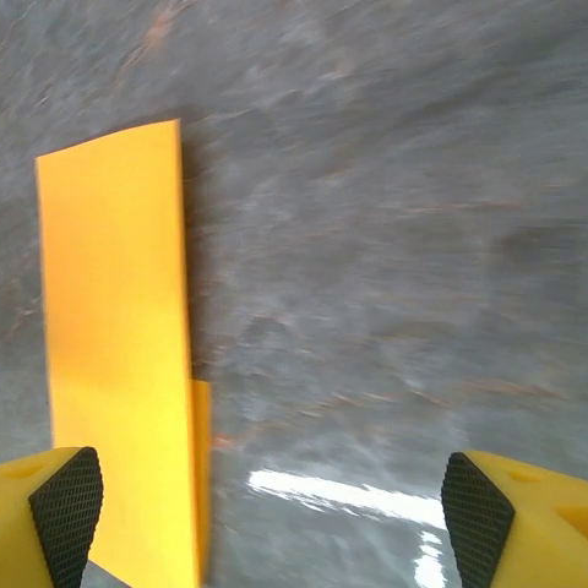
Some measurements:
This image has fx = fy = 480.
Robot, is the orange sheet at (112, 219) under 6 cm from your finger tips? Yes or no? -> no
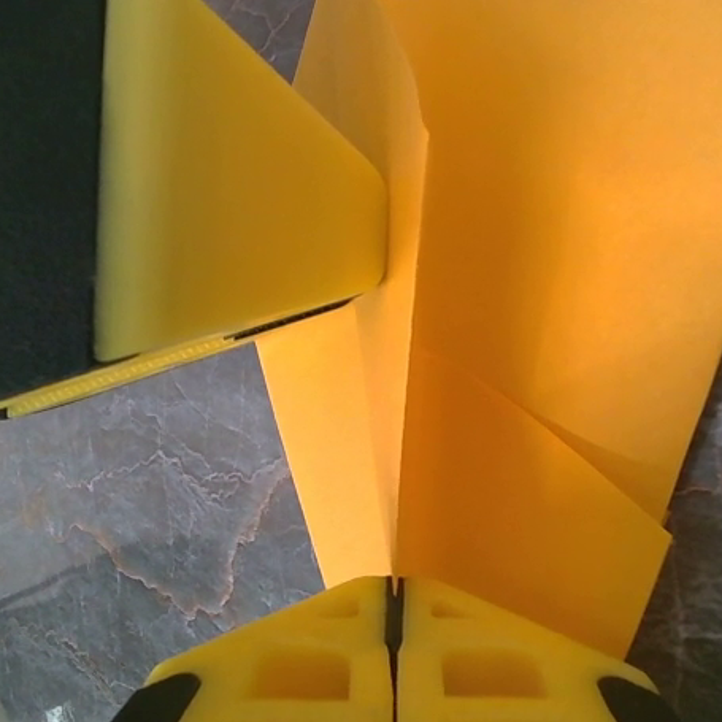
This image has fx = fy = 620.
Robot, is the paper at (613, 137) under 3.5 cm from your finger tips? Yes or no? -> no
